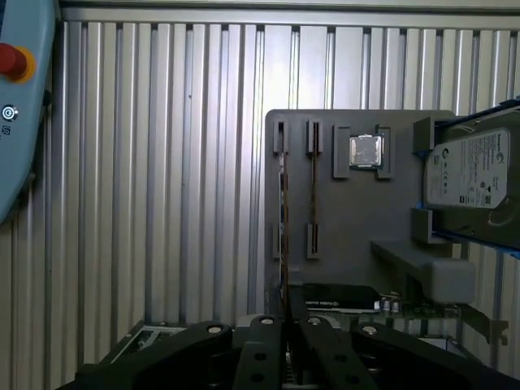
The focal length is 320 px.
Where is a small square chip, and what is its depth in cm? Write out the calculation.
Pixel: (366, 151)
Edges: (349, 151), (382, 151)
Apparent size = 382 − 349 = 33 px
True size ≈ 3.3 cm
Distance = focal length × true size ÷ apparent size = 320 × 3.3 ÷ 33 = 32.0 cm
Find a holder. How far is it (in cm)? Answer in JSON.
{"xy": [357, 228], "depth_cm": 35.0}
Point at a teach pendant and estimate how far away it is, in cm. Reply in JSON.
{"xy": [16, 106], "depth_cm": 32.2}
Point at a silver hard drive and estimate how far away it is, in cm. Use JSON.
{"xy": [473, 172], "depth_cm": 26.3}
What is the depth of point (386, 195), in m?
0.35
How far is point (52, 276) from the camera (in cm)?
36.6
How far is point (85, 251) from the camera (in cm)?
36.4
